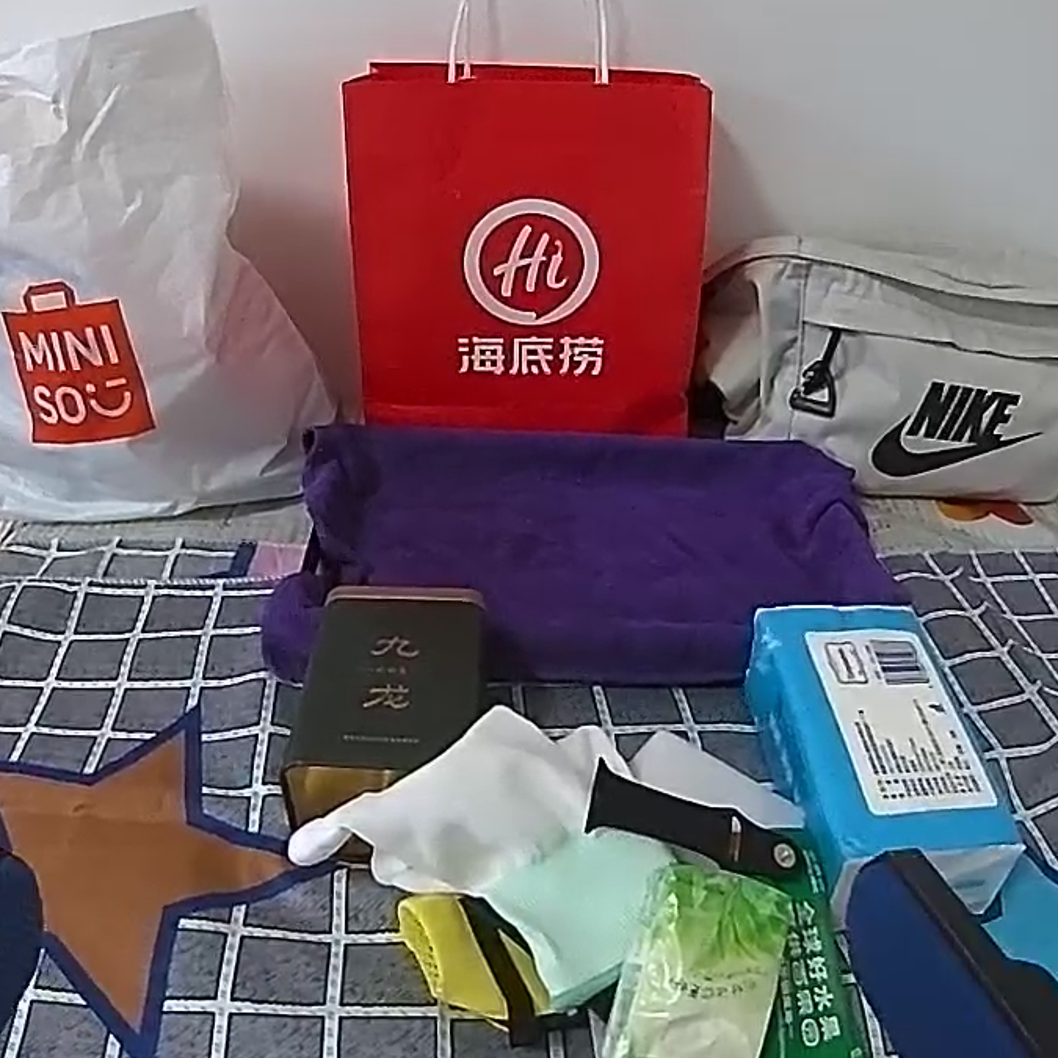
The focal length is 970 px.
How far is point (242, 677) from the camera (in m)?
0.503
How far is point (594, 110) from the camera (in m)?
0.531
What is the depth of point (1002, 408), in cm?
61.4
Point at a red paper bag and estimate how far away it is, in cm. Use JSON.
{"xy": [527, 210], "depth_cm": 56.7}
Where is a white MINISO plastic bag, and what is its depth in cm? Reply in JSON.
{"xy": [127, 365], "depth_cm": 53.0}
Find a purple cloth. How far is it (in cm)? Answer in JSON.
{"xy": [615, 557], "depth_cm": 59.1}
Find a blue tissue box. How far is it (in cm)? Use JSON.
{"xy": [867, 734], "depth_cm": 39.1}
